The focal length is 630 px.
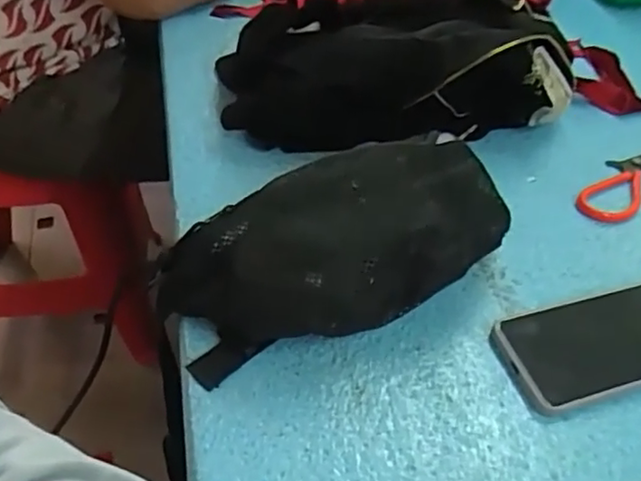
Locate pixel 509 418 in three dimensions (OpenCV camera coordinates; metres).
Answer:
(0.125, 0.117, 0.418)

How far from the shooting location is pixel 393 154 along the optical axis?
0.48 m

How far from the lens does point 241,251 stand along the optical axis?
1.382 feet

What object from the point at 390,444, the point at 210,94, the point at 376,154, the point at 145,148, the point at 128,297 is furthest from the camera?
the point at 128,297

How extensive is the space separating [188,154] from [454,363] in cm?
30.0

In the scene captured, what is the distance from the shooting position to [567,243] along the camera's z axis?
0.54 m

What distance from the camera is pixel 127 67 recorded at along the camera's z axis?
868mm

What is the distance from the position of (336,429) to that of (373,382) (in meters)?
0.04

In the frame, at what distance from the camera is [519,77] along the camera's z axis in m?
0.58

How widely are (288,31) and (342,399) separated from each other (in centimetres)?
36.2

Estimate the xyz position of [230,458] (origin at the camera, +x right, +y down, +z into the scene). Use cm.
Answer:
(-5.4, 13.2, 38.6)

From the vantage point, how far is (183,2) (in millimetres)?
715

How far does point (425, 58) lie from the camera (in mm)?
564

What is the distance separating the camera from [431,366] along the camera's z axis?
1.456 feet

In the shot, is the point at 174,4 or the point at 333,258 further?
the point at 174,4

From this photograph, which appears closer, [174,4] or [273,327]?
[273,327]

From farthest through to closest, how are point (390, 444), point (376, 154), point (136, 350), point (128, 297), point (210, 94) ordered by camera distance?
point (136, 350), point (128, 297), point (210, 94), point (376, 154), point (390, 444)

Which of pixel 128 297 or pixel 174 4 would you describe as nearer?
pixel 174 4

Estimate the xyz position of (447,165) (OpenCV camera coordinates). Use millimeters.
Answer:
(100, -60, 500)

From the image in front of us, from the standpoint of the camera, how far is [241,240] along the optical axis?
0.42 meters

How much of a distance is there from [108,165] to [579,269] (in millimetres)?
679

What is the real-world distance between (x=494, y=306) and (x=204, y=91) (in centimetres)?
36.7

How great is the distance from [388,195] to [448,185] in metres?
0.07
